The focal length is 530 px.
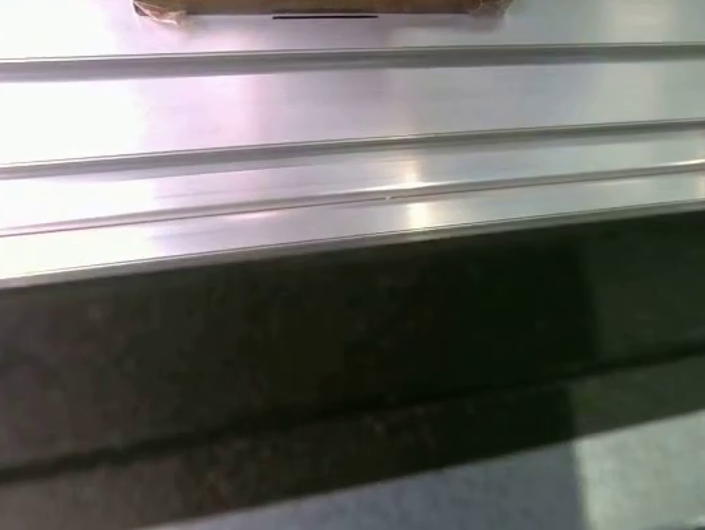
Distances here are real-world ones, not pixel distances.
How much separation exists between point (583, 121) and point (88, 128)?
203 mm

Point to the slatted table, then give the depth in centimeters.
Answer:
[365,114], 21.7 centimeters

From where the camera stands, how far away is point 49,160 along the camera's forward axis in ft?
0.621

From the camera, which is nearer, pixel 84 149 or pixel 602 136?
pixel 84 149

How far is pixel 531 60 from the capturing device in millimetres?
237

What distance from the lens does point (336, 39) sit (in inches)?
8.73

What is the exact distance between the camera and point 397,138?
216 mm

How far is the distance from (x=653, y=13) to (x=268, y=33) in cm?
18.5

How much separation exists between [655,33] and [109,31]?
243mm

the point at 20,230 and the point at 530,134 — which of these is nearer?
the point at 20,230

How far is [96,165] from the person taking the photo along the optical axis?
0.192 meters

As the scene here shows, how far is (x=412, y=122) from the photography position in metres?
0.219

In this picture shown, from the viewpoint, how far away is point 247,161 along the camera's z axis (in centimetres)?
20.3

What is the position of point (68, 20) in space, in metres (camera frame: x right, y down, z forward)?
(-0.106, -0.091, 0.202)

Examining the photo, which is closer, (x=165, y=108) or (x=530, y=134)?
(x=165, y=108)

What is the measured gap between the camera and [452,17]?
23.4 centimetres

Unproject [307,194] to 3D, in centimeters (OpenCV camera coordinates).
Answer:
(-1.7, -2.7, 20.4)

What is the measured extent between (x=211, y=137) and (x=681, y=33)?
22.8cm
